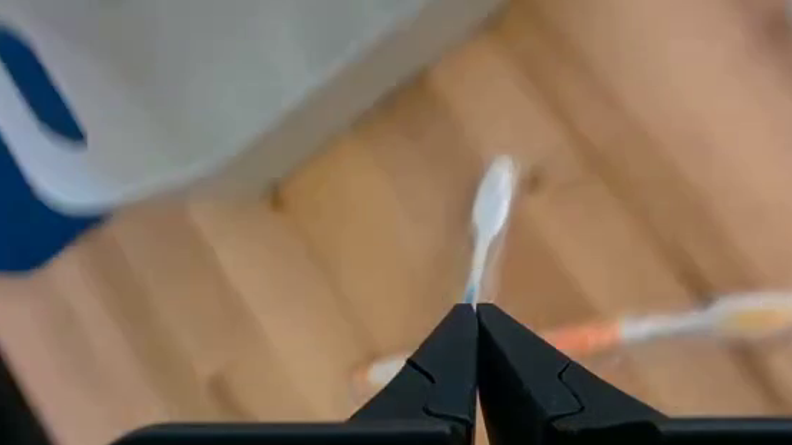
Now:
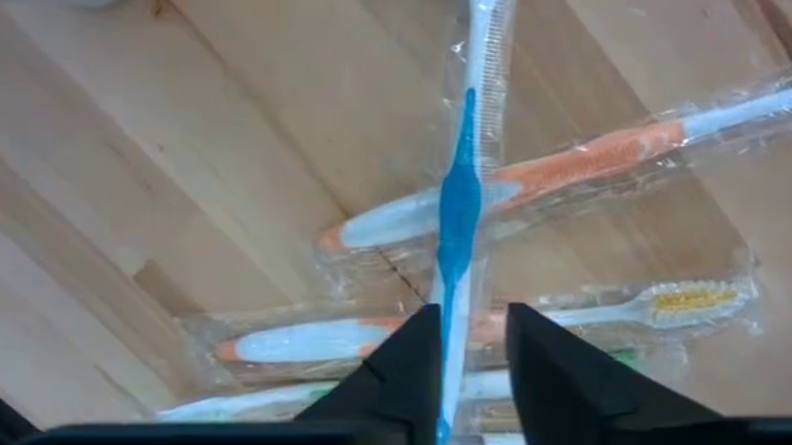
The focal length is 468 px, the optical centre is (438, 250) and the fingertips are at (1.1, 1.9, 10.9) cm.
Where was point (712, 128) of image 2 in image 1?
[642, 334]
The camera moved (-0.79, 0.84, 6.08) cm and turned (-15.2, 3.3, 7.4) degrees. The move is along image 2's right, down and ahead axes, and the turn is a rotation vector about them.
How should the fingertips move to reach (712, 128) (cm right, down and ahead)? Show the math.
Same point in image 1: (642, 334)
Lens distortion: small
Without the rotation = (642, 334) rotated by (15.2, -3.3, -7.4) degrees = (611, 184)
Shift in x = 611 − 712 = -101 px
Pixels from centre = 611 − 438 = 173 px
Depth = (focal length × move right − pixels from centre × move ahead) / shift = (468 × (-0.79) − 173 × 6.08) / (-101) = (-369.72 − 1051.84) / (-101) = -1421.56 / (-101) = 14.1 cm
Right of the camera = (x − centre x) × depth / focal length = (712 − 438) × 14.1 / 468 = 8.3 cm
Down from the camera = (y − centre y) × depth / focal length = (128 − 250) × 14.1 / 468 = -3.7 cm
From the fingertips = (right, down, depth) − fingertips = (8.3, -3.7, 14.1) − (1.1, 1.9, 10.9) = (7.2, -5.6, 3.2) cm
Would closing now pinch that exact spot? no
